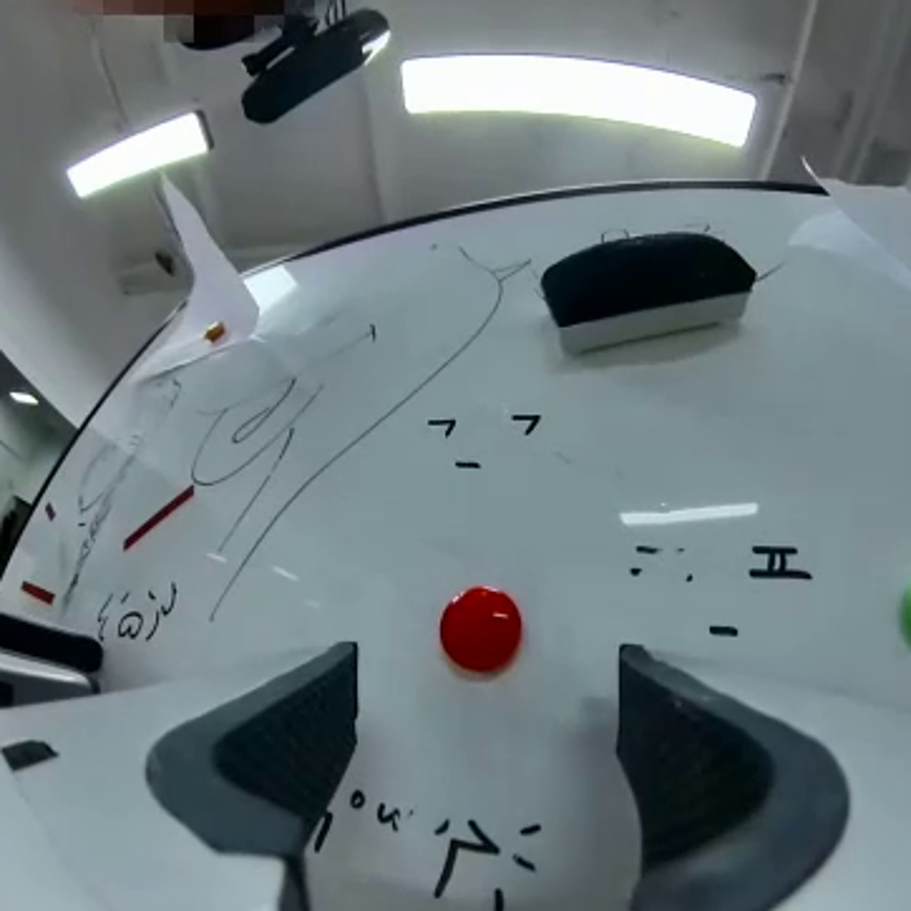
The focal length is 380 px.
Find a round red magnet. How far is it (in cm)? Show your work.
Location: (479, 630)
Edge pixels: (480, 587), (480, 673)
Span in the image = 673 - 587 = 86 px
Real span ~ 3.1 cm
Distance from the camera = focal length * real span / span in the image = 380 * 3.1 / 86 = 13.7 cm
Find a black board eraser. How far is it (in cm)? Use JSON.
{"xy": [653, 285], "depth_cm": 18.1}
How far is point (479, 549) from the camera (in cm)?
15.3
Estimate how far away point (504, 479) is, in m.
0.170
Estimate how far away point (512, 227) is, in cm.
33.4
